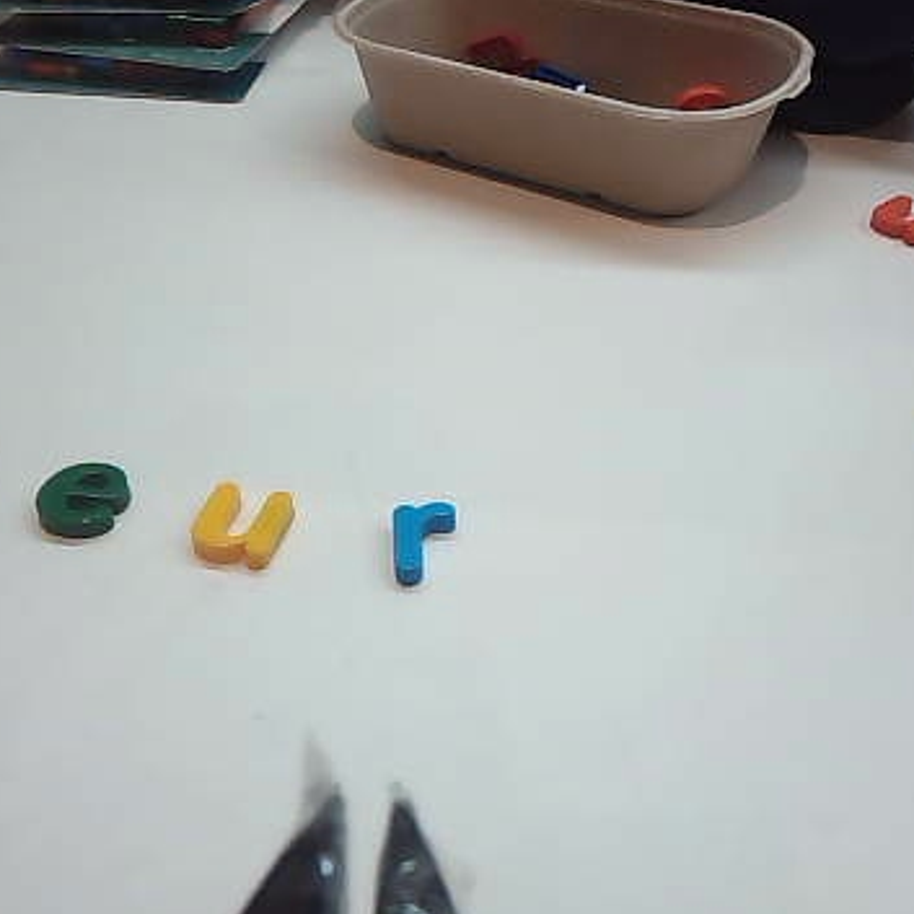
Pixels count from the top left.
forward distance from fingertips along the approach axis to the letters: 18 centimeters
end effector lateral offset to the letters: left by 10 centimeters
